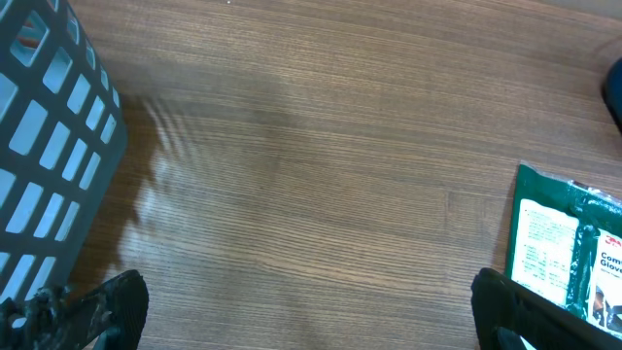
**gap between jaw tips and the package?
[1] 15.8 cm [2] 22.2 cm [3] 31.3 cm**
3

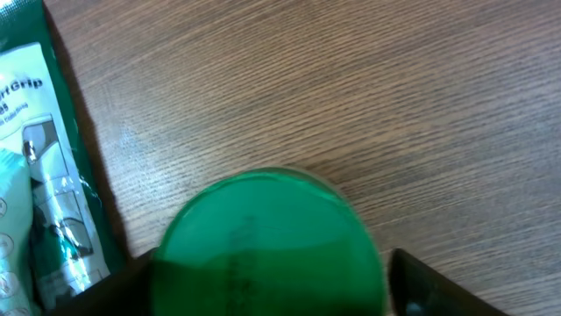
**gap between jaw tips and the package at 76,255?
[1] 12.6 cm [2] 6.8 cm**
1

